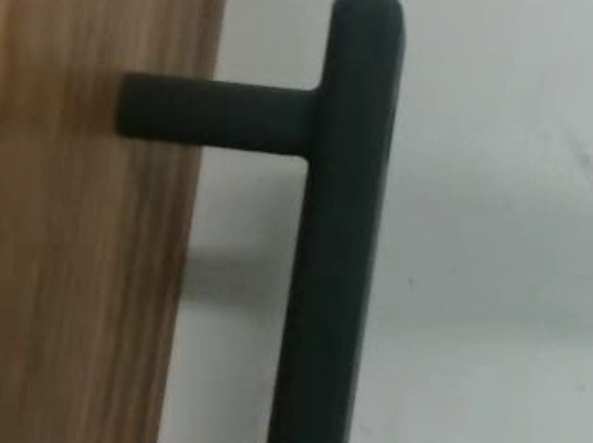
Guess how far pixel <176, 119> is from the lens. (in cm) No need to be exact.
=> 24
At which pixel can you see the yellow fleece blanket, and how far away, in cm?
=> can't see any yellow fleece blanket
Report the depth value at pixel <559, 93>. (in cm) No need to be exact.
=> 29
